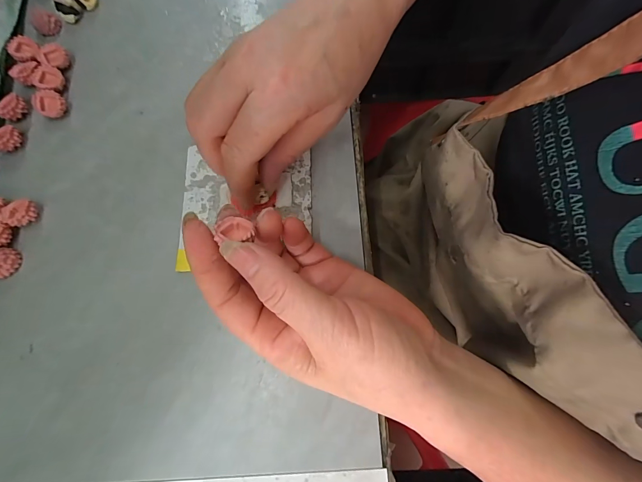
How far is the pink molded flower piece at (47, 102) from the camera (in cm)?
23.3
